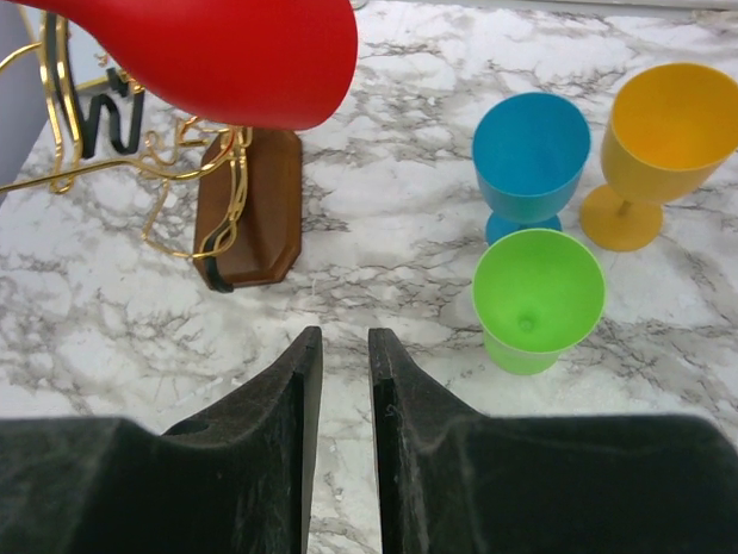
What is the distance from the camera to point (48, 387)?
1.884ft

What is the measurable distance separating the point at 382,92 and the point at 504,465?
1.959 feet

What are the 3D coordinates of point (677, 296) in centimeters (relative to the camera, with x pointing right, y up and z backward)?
(28.4, -1.8, -42.9)

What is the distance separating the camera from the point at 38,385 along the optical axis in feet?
1.900

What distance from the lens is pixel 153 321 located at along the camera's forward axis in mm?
564

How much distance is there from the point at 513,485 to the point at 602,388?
1.470ft

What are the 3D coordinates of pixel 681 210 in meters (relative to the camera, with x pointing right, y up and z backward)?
(0.302, 0.065, -0.450)

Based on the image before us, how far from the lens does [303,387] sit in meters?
0.103

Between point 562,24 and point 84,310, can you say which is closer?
point 562,24

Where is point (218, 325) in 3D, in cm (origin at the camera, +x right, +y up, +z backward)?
(-17.3, -5.6, -53.9)

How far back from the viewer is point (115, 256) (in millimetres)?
608

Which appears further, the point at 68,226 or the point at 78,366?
the point at 68,226

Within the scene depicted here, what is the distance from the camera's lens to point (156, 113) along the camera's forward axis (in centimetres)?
66.6

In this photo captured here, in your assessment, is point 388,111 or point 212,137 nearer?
point 388,111

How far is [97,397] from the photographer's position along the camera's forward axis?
0.552 meters

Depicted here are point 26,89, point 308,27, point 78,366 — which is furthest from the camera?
point 26,89

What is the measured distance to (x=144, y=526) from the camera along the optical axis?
37mm

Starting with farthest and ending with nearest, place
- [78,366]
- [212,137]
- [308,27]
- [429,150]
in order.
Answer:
[212,137]
[78,366]
[429,150]
[308,27]

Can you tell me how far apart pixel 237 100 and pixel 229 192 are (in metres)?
0.392

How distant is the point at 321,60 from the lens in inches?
8.24

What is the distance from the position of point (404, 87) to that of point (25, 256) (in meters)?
0.569

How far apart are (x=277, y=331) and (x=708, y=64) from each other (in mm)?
538

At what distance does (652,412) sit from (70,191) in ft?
2.498
